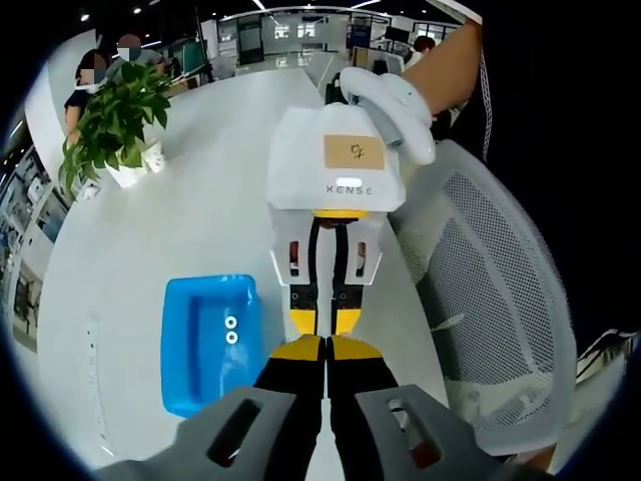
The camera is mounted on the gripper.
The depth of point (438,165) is 26.2cm.
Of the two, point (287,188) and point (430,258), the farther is point (430,258).
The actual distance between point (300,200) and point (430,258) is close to 27.4cm.
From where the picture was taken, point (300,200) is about 8.8cm away.
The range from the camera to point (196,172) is 40.8cm.
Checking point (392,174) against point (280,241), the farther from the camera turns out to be point (280,241).
